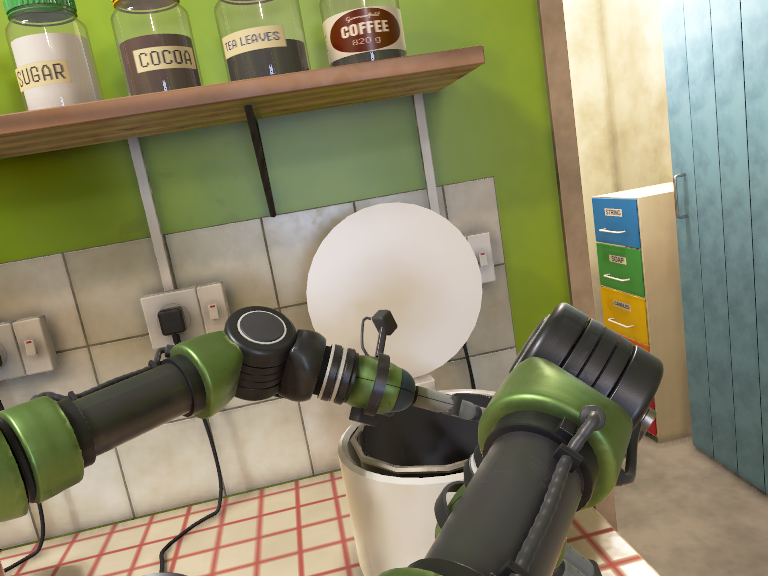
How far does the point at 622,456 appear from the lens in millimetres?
309

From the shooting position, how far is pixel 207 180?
0.925 meters

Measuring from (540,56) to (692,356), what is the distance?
1742 mm

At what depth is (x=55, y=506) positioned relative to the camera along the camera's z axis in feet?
3.161

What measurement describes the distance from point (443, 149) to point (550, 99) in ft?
0.645

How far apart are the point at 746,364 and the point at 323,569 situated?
70.59 inches

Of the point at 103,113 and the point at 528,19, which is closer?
the point at 103,113

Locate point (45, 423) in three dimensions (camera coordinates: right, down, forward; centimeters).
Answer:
(-25.3, 10.1, 44.7)

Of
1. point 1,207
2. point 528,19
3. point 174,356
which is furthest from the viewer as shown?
point 528,19

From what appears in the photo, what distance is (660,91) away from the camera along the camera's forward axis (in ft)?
8.652

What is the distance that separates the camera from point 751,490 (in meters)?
2.084

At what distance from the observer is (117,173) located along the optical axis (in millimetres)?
902

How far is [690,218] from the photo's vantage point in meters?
2.157

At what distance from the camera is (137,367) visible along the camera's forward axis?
3.117 ft

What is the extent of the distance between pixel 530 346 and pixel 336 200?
653mm

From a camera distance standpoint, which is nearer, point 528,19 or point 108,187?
point 108,187

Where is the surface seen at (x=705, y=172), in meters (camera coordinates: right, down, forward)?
(1.092, -0.392, 2.030)

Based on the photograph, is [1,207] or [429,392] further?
[1,207]

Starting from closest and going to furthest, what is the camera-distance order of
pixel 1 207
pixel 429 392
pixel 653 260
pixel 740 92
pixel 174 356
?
pixel 174 356, pixel 429 392, pixel 1 207, pixel 740 92, pixel 653 260

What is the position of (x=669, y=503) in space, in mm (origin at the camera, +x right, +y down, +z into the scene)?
(998, 753, 2089)

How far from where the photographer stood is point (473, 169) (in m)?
0.992

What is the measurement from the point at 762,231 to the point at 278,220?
1588 mm

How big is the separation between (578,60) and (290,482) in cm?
270.0
